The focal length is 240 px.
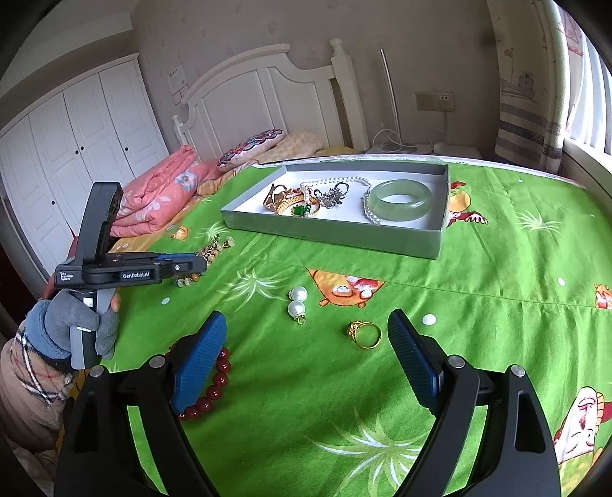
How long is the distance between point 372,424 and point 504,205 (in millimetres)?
289

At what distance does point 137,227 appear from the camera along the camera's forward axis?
0.98 meters

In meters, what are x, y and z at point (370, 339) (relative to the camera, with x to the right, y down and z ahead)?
(0.043, 0.060, 0.152)

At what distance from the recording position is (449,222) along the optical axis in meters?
0.22

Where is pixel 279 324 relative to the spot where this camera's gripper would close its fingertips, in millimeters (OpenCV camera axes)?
(-24, 21, 53)

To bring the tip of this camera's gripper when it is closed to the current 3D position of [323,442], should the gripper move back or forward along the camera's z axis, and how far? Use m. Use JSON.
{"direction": "back", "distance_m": 0.026}

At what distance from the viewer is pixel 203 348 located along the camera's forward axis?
0.09m

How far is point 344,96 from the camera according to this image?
89.9 centimetres

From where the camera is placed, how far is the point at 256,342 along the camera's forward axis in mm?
174

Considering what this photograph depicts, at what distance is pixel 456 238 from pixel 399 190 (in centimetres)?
10.9

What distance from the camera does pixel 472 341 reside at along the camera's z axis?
0.12m

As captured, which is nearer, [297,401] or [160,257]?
[297,401]

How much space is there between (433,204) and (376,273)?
12.9 cm

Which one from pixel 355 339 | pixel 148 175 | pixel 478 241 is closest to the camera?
pixel 355 339

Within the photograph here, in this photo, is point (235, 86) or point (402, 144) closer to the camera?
point (402, 144)

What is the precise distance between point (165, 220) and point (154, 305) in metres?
0.93

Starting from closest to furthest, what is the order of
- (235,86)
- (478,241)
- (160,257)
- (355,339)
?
(355,339)
(478,241)
(160,257)
(235,86)

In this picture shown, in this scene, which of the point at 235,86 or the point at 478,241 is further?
the point at 235,86

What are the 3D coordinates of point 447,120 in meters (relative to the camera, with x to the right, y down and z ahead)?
(0.604, -0.574, 0.771)

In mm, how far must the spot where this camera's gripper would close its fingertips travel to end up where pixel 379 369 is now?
58

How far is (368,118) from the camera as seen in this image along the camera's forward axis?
0.95 m

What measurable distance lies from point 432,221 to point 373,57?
3.227ft

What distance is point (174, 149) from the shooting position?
188.8 cm

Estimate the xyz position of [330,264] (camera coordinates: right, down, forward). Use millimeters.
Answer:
(22, 11, 224)

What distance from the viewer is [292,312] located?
0.18 meters

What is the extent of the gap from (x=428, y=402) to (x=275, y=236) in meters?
0.25

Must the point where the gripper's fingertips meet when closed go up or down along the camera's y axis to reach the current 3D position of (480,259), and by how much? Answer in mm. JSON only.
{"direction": "up", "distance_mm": 30}
